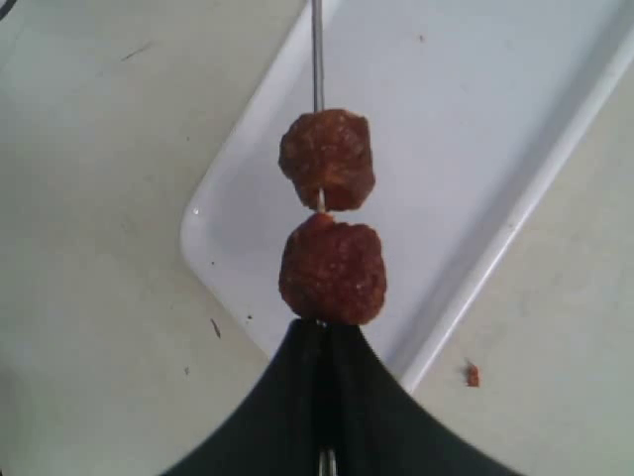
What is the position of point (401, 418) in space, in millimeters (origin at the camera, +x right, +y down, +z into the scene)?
(13, 30, 74)

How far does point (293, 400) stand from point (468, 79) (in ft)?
0.65

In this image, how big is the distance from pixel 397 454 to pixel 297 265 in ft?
0.17

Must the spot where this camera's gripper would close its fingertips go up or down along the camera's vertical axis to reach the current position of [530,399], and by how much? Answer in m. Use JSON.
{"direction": "down", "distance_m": 0.033}

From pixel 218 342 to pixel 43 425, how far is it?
187 millimetres

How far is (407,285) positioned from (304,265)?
0.12 metres

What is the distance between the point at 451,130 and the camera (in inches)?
9.13

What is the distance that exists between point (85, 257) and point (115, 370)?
0.11m

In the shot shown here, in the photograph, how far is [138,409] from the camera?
12.18 inches

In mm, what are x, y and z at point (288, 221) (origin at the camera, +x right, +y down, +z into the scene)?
(-15, 2, 276)

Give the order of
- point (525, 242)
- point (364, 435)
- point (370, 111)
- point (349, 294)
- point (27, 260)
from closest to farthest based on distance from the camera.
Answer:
1. point (364, 435)
2. point (349, 294)
3. point (525, 242)
4. point (370, 111)
5. point (27, 260)

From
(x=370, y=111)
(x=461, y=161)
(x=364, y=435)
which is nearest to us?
(x=364, y=435)

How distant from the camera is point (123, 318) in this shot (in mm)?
346

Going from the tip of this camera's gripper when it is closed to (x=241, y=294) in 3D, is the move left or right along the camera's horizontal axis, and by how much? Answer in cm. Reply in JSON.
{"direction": "left", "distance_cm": 4.5}

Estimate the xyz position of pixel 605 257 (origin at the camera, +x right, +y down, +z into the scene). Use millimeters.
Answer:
(106, 14, 181)

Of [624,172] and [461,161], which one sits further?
[461,161]

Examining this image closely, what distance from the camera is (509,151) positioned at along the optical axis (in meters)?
0.21

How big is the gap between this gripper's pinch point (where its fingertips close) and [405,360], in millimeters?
103

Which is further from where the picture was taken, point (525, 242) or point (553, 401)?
point (525, 242)

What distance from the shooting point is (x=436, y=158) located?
23.2cm

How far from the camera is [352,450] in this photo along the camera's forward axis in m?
0.07

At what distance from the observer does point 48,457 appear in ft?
1.15

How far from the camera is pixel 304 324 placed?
0.364ft

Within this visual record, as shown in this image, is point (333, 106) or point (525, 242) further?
point (333, 106)

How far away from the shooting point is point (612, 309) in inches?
6.87

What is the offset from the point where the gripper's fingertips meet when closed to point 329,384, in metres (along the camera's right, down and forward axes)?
(0.001, 0.001, -0.017)

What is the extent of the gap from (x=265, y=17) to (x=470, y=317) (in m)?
0.26
